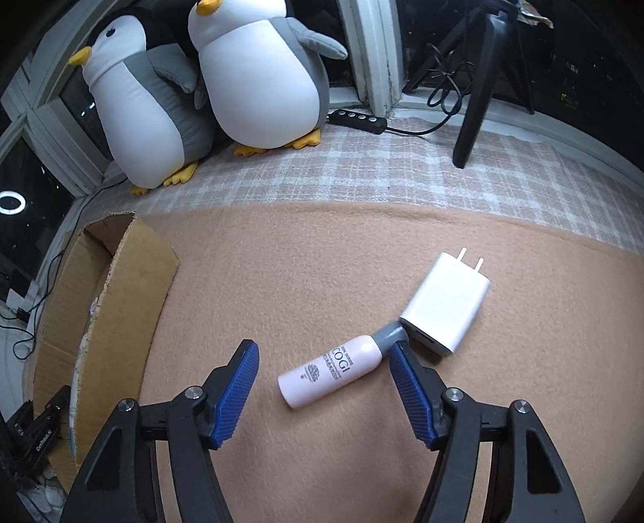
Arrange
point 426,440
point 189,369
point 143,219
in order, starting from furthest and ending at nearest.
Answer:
point 143,219 → point 189,369 → point 426,440

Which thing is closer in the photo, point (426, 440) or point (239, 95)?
point (426, 440)

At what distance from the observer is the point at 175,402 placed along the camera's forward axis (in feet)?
0.208

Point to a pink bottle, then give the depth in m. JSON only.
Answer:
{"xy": [334, 370], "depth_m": 0.118}

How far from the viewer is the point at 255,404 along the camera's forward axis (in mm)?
137

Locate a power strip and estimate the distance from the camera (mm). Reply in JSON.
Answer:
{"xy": [356, 119], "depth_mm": 236}

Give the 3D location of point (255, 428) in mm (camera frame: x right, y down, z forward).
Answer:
(-42, 92, 130)

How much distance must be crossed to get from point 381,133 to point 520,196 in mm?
158

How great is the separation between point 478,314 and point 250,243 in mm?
174

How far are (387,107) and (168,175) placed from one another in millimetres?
297

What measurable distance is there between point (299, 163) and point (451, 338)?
0.208 m

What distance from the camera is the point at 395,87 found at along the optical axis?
0.220 meters

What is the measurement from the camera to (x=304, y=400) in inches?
4.70

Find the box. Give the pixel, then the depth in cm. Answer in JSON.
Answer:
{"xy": [133, 282], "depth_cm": 14.6}

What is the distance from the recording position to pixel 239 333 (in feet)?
0.526

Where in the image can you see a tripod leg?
(479, 89)

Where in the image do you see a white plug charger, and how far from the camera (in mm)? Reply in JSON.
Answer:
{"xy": [447, 306], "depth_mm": 117}

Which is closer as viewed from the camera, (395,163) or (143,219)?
(395,163)

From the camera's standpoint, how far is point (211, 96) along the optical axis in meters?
0.187

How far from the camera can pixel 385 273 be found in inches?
6.22

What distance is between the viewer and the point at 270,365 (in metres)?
0.146

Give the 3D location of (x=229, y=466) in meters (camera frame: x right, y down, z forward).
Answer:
(-0.061, 0.122, 0.120)
